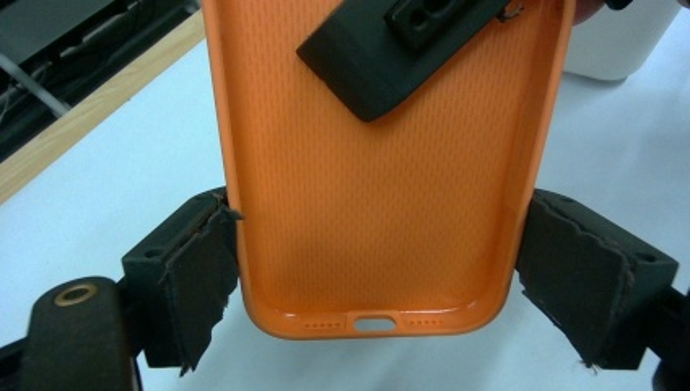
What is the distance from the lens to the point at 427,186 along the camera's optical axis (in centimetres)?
8.5

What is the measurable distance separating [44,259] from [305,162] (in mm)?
278

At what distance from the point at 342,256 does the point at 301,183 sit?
0.022 metres

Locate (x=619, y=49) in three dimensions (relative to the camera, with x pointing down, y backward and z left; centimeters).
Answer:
(-9.0, -21.5, -16.8)

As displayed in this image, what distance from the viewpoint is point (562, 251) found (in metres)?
0.072

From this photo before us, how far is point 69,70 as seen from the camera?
1645 mm

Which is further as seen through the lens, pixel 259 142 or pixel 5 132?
pixel 5 132

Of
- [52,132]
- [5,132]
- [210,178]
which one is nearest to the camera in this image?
[210,178]

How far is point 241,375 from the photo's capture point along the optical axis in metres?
0.187

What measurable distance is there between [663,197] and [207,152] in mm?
301

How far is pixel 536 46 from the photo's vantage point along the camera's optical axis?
74 millimetres

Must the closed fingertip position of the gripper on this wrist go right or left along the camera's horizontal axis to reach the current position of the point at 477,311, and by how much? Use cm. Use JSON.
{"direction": "right", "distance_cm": 2.5}

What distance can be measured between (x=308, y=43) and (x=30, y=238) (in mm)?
313

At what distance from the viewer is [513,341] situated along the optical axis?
171 mm

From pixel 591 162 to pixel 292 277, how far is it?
0.208m

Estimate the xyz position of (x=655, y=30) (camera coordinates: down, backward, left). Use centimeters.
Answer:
(-9.5, -20.0, -17.7)

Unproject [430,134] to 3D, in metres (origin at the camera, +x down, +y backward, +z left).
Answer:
(-0.014, -0.080, -0.019)

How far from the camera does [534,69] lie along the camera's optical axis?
75 mm

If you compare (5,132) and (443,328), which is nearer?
(443,328)

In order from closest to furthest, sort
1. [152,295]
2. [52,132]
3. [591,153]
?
[152,295], [591,153], [52,132]

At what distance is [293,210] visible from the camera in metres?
0.087

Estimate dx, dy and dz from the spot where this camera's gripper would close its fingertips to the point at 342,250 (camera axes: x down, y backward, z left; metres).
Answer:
(0.006, 0.024, 0.010)

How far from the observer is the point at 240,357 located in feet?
0.631

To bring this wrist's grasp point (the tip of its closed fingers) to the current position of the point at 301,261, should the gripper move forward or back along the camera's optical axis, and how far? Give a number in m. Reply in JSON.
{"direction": "back", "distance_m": 0.024}

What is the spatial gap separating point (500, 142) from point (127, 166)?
0.301 m

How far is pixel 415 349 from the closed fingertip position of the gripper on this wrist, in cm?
9.8

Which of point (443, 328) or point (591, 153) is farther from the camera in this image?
point (591, 153)
